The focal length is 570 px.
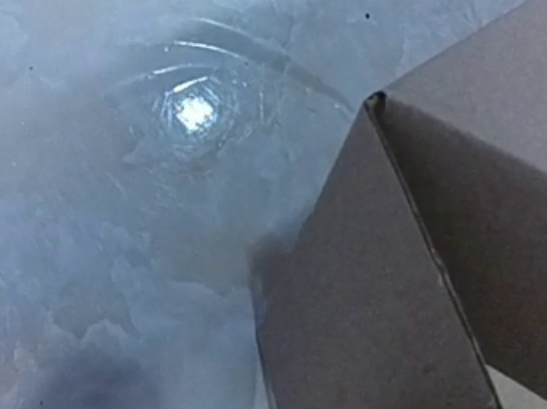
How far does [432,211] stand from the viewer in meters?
0.097

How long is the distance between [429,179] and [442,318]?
25mm

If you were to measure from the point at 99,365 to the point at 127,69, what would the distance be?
94mm

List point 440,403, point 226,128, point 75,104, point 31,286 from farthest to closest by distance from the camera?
point 226,128, point 75,104, point 31,286, point 440,403

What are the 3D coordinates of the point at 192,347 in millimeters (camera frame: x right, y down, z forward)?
(-25, 43, 165)

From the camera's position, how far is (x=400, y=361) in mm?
93

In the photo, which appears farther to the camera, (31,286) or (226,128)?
(226,128)

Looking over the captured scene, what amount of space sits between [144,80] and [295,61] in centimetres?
6.3

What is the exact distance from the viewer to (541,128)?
9.0cm

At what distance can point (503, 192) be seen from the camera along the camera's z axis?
0.285ft

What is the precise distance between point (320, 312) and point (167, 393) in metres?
0.060

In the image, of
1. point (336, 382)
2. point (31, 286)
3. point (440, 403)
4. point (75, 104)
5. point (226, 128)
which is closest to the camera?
point (440, 403)

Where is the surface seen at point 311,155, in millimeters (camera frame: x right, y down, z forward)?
(14, -18, 206)

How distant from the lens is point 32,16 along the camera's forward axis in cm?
16.9

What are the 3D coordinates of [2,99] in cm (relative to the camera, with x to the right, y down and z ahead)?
(-8.3, -3.1, 15.7)

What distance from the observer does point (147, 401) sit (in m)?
0.154

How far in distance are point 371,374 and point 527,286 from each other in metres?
0.033

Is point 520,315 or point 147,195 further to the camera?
point 147,195

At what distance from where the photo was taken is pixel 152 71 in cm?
18.5

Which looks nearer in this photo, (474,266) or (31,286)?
(474,266)

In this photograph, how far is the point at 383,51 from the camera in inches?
9.50

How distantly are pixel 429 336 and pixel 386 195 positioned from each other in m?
0.026

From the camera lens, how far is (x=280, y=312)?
0.156 m
